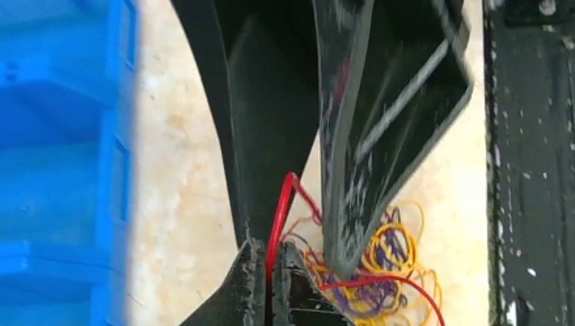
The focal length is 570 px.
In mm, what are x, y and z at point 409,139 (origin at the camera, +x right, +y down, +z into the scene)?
(40, -8, 188)

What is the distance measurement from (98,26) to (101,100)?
0.150 meters

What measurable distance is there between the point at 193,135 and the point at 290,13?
0.342 metres

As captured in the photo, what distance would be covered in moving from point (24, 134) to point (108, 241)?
159mm

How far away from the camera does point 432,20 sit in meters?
0.170

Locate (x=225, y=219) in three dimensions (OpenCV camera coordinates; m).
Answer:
(-0.054, 0.049, 0.488)

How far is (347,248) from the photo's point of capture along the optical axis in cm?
16.8

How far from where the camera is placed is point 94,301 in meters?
0.419

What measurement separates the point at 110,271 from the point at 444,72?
1.081 feet

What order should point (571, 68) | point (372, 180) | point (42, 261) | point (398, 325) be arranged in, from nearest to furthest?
point (372, 180)
point (42, 261)
point (398, 325)
point (571, 68)

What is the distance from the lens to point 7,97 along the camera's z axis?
0.457 metres

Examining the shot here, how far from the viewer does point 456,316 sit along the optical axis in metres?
0.430

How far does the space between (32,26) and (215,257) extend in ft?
1.098

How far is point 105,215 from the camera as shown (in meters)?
0.445

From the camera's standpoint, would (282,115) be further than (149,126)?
No

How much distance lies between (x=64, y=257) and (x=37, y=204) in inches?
5.57

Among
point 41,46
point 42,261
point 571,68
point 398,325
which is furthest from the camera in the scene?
point 41,46

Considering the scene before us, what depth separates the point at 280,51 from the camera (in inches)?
7.81

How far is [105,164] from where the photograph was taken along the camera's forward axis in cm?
46.2

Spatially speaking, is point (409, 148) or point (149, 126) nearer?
point (409, 148)

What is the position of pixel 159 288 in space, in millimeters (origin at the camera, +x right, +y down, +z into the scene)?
(-110, 107, 474)

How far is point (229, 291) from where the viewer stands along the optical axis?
0.348ft

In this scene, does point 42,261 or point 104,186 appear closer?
point 42,261
